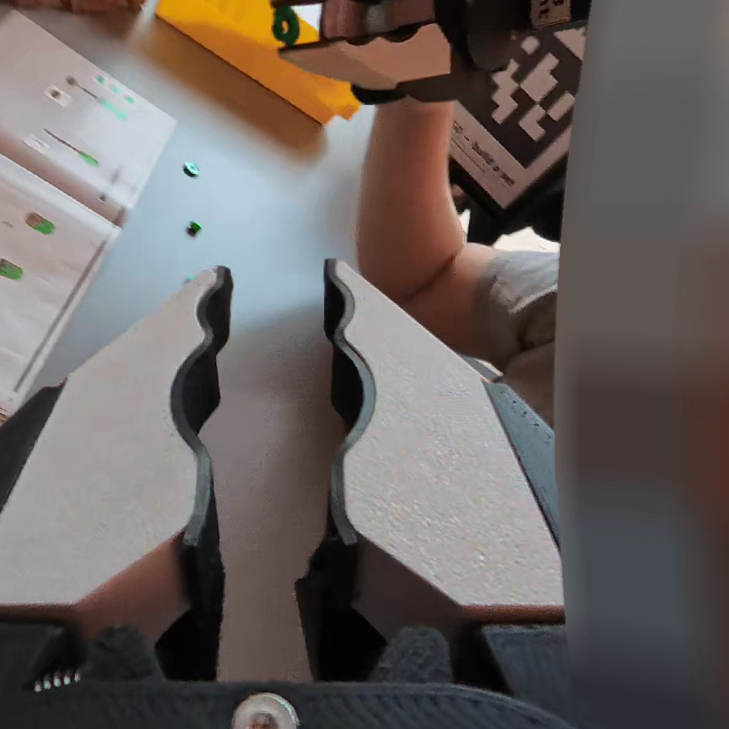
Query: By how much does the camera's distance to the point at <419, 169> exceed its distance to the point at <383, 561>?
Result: Around 36.5 cm, I think.
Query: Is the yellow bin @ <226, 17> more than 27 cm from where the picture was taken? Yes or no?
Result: Yes.
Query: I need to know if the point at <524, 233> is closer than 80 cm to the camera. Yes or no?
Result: No.
